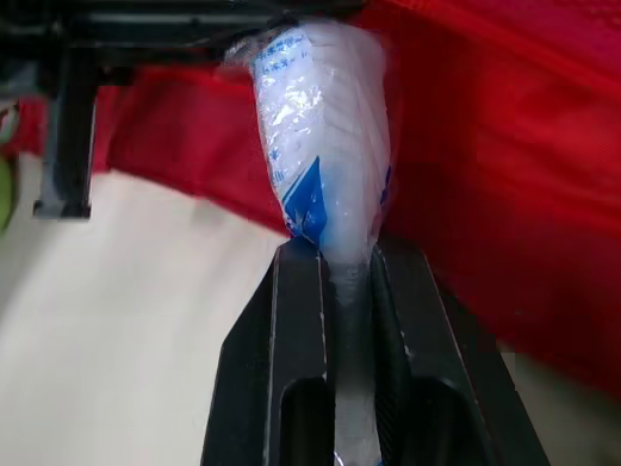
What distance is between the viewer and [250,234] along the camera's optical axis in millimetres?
166

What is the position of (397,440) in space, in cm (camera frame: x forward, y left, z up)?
(6.5, -1.2, -2.8)

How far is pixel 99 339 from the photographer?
18.4 centimetres

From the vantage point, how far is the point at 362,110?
85mm

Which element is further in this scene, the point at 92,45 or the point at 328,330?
the point at 92,45

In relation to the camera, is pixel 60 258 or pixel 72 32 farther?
pixel 60 258

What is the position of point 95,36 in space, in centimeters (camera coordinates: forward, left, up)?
(10.3, 4.9, 4.5)

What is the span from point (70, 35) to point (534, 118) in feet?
0.373

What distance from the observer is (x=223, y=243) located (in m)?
0.171

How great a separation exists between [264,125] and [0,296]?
20.2 centimetres

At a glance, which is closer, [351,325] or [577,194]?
[351,325]

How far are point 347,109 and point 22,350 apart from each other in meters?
0.196

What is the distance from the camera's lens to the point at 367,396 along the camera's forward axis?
79 millimetres

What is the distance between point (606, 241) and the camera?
113 millimetres

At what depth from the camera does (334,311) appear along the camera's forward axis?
0.245 feet

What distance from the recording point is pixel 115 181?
0.683 ft

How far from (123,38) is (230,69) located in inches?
0.98
